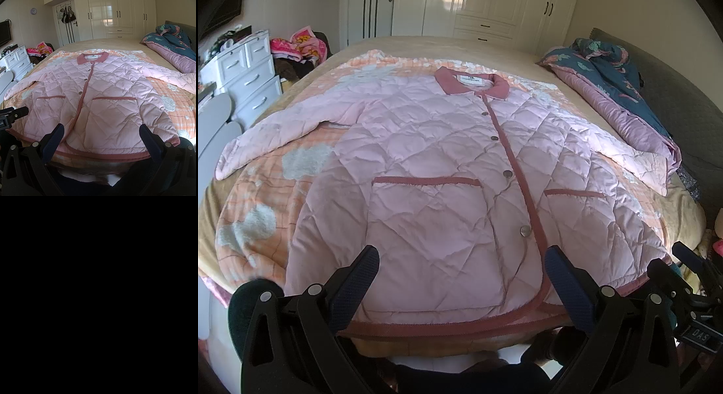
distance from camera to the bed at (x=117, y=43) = 1153 millimetres
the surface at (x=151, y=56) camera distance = 698 millimetres
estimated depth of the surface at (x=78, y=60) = 608 millimetres
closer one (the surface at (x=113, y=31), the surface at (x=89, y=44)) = the surface at (x=89, y=44)
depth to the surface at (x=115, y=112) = 254 millimetres
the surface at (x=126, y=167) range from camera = 187 millimetres
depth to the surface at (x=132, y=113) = 245 millimetres
